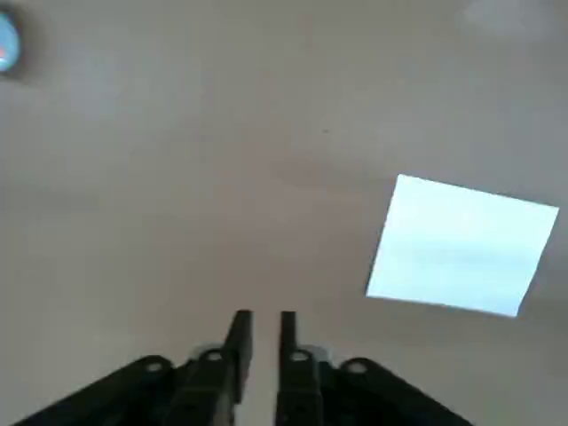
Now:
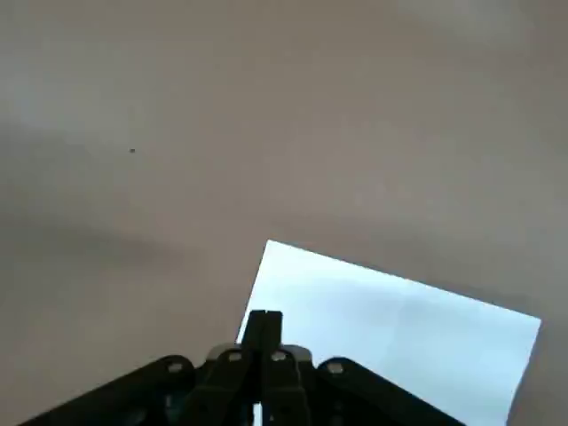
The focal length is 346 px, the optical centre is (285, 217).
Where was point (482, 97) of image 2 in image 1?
[523, 77]
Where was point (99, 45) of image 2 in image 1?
[305, 75]
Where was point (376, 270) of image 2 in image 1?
[458, 188]
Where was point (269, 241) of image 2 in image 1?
[399, 176]
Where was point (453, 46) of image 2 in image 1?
[506, 47]
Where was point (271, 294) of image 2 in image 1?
[400, 207]
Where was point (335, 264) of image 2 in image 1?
[435, 187]
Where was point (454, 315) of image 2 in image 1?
[505, 212]
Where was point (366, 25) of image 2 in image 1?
[452, 42]
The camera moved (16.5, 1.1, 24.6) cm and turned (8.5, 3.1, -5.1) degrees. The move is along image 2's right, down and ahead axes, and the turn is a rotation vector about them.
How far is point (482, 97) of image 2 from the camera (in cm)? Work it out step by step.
Same point in image 1: (523, 77)
Lens distortion: small
With the camera's turn undone = (523, 77) rotated by (-8.5, -3.1, 5.1) degrees = (496, 156)
Shift in y = 156 − 97 = 59 px
Pixels from centre = 156 − 217 = -61 px
Depth = (focal length × move down − pixels from centre × move ahead) / shift = (346 × 1.1 − (-61) × 24.6) / 59 = (380.6 − (-1500.6)) / 59 = 1881.2 / 59 = 31.9 cm
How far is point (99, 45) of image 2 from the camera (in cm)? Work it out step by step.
Same point in image 1: (305, 75)
Lens distortion: small
With the camera's turn undone = (305, 75) rotated by (-8.5, -3.1, 5.1) degrees = (295, 134)
Shift in x = 295 − 99 = 196 px
Pixels from centre = 295 − 285 = 10 px
Depth = (focal length × move right − pixels from centre × move ahead) / shift = (346 × 16.5 − 10 × 24.6) / 196 = (5709 − 246) / 196 = 5463 / 196 = 27.9 cm
